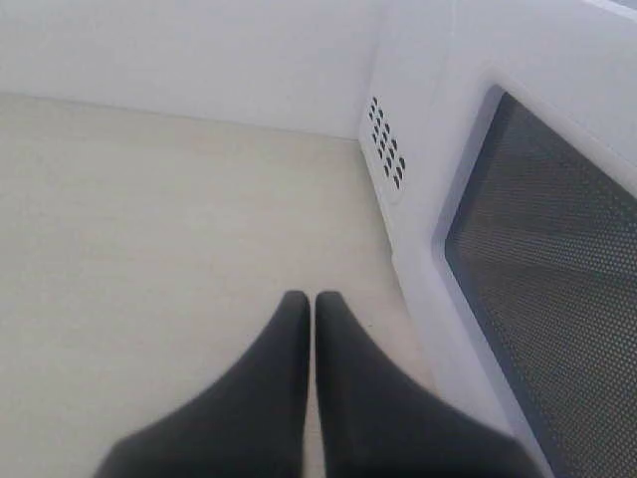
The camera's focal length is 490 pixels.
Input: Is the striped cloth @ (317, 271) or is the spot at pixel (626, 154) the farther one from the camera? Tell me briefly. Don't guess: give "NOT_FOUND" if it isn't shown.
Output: NOT_FOUND
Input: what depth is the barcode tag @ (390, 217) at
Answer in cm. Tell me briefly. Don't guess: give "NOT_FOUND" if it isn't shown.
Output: NOT_FOUND
